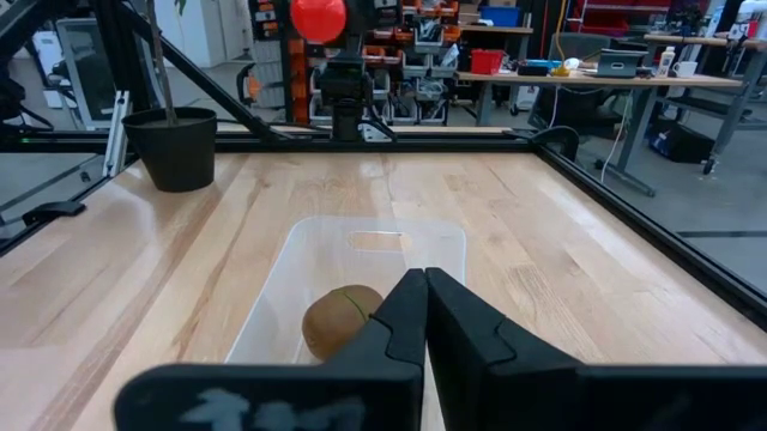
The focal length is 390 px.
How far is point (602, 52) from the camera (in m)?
2.277
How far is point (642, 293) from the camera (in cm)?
38.6
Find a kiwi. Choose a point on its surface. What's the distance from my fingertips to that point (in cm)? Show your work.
Where the fingertips would meet: pixel (423, 282), depth ≈ 10.9 cm
Kiwi: pixel (337, 316), depth ≈ 27.6 cm
Ahead = object depth - fingertip depth = 27.6 - 10.9 = 16.7 cm
Right of the fingertips ≈ -4.5 cm
Down from the fingertips ≈ 5.3 cm
Total distance = √(ahead² + right² + down²) = √(16.7² + (-4.5)² + 5.3²) = 18.1 cm
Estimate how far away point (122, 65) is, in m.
0.611
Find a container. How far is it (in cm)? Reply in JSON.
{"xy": [501, 18], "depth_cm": 351.0}
